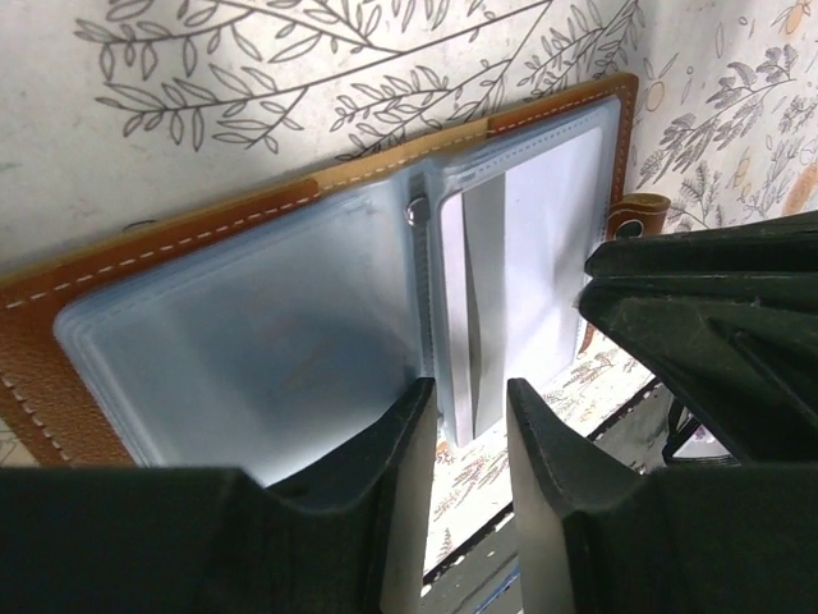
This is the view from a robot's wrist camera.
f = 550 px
**Question:** In 3D, how far are the fingertips from the card holder located at 220,339?
**Answer:** The fingertips are 68 millimetres from the card holder located at 220,339.

